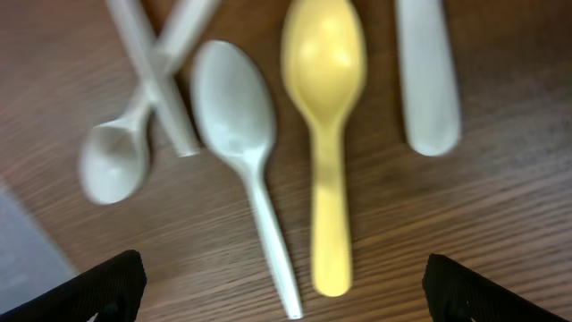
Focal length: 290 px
Estimate from the photo: is the white spoon at pixel (231,97) more than 0.12 metres from the gripper's fingertips in a straight line? Return a boolean.
False
Toward the white spoon at pixel (231,97), how far does the white utensil at pixel (432,105) need to go in each camera direction: left/right, up/down, forward/back? [meters]
Left: 0.093 metres, up: 0.006 metres, forward: 0.012 metres.
